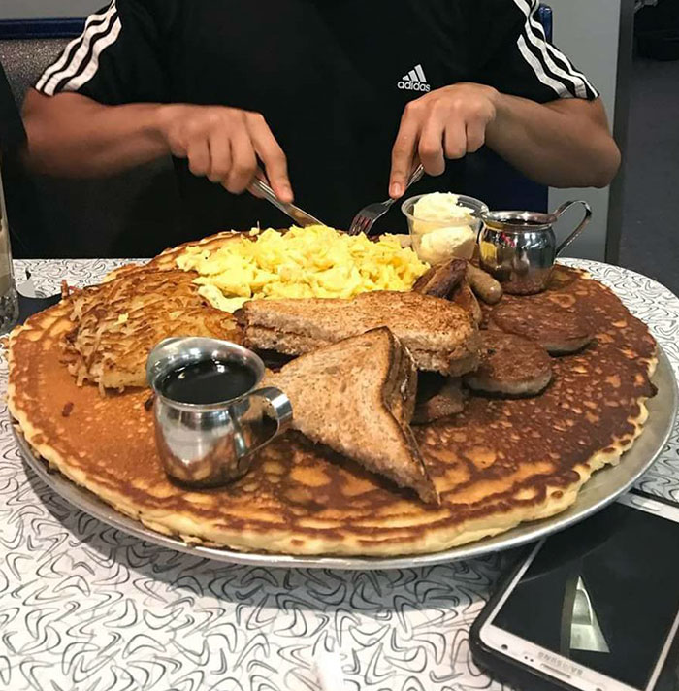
* **nearer item, the large metal platter at pixel <474, 549> vs the fork at pixel <378, 209>:** large metal platter
* **the giant pancake at pixel <324, 483> distance to camera (centimetres):** 65.6
* **camera depth of the silver jam pot at pixel <214, 423> (centimetres):** 63.0
* **camera-to-metal syrup pitcher at pixel <524, 246> distance (centimetres):** 85.1
* **point <205, 282> depth from viewpoint (centimetres):** 85.4
